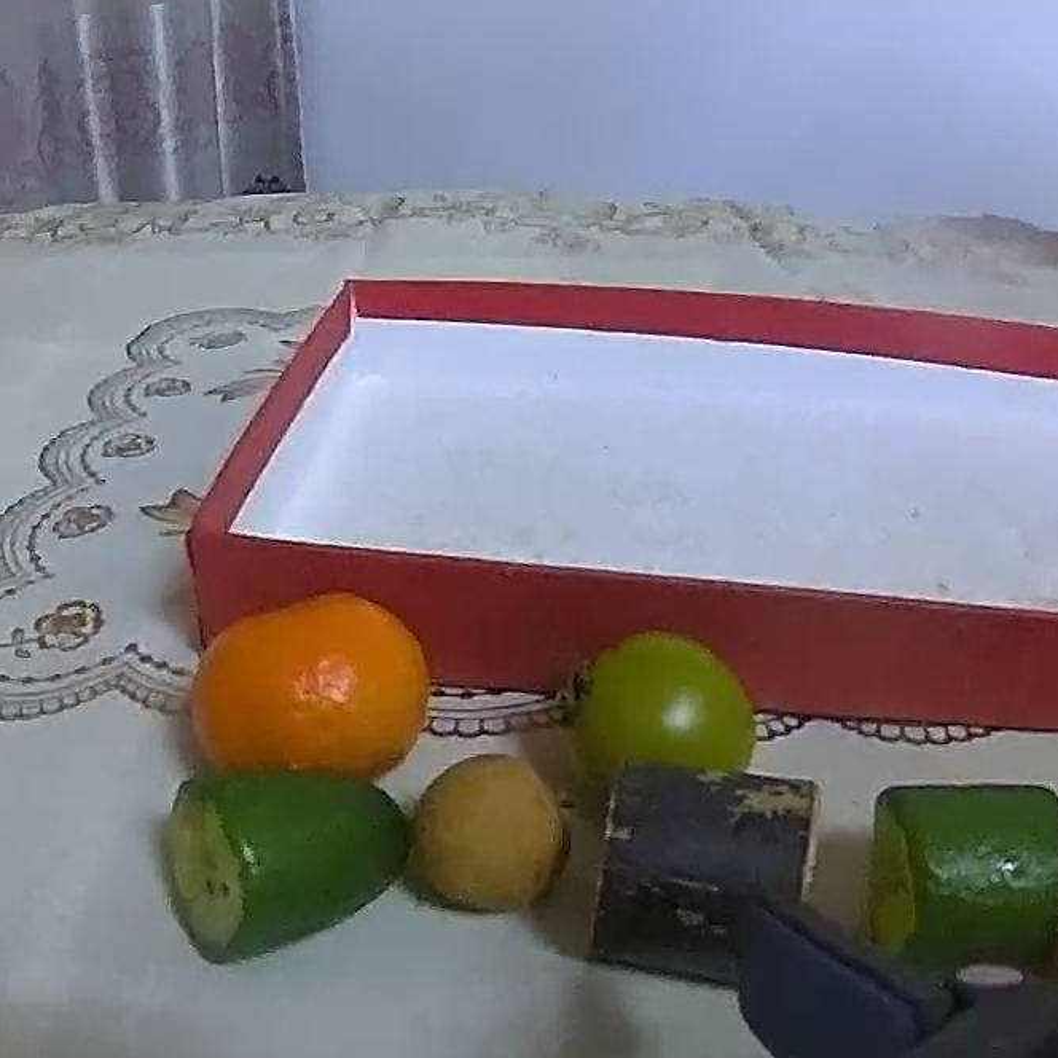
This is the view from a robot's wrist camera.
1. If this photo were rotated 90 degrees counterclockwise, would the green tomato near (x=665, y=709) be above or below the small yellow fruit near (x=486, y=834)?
above
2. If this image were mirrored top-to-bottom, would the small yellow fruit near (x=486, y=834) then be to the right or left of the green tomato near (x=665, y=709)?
left
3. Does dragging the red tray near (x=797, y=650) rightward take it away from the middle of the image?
yes
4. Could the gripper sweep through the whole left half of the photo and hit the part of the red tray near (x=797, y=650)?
no
